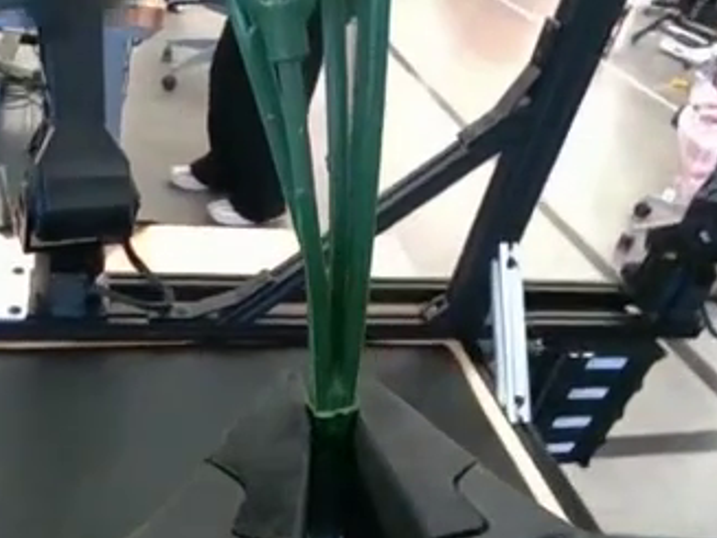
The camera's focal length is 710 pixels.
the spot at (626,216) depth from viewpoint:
3.15 metres
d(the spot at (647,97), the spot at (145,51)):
2.97 metres
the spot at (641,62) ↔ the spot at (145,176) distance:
3.93 metres
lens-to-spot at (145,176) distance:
2.45 metres
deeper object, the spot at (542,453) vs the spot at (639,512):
The spot at (639,512)
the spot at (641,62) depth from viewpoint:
5.15 metres
